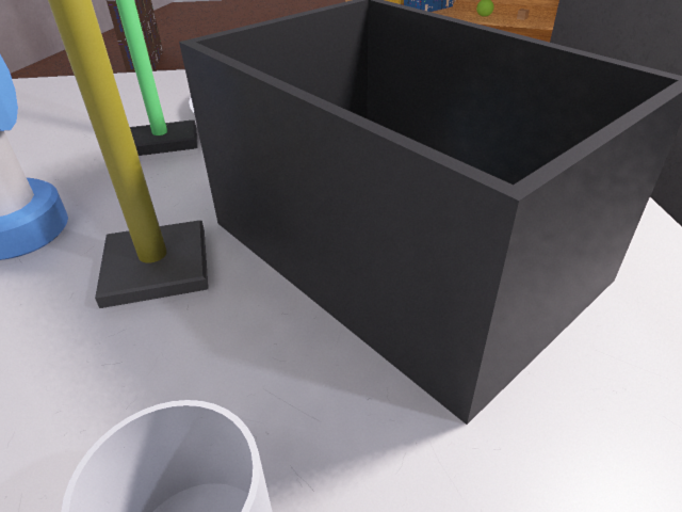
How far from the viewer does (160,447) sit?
0.874ft

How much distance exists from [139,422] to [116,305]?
194 millimetres

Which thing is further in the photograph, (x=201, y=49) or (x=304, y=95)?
(x=201, y=49)

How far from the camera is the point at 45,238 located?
0.476 meters

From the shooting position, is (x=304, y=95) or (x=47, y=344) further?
(x=47, y=344)

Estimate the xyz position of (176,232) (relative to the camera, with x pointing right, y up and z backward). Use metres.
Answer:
(-0.148, 0.022, -0.470)

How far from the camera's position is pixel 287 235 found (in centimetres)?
40.2

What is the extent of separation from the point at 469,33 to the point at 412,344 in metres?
0.261

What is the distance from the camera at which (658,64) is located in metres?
0.630

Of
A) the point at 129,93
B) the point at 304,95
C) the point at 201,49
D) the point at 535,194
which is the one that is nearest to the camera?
the point at 535,194

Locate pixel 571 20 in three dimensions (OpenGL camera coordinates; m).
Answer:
(0.366, 0.372, -0.810)

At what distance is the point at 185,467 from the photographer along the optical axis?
28.5 centimetres

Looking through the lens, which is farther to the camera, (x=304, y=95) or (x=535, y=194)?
(x=304, y=95)

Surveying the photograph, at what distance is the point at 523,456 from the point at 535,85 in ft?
0.885

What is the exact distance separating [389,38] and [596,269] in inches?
11.11

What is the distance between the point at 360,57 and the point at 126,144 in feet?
0.828

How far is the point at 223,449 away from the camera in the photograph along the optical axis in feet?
0.892

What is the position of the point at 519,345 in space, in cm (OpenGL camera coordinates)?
(11.3, -5.6, -32.4)

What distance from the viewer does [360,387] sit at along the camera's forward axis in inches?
13.86

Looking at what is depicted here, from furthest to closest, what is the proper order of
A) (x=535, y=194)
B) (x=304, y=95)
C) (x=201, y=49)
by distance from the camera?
(x=201, y=49), (x=304, y=95), (x=535, y=194)

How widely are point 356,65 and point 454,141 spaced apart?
0.127 m

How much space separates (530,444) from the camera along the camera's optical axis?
31.6cm

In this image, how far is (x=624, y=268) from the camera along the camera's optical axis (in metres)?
0.440
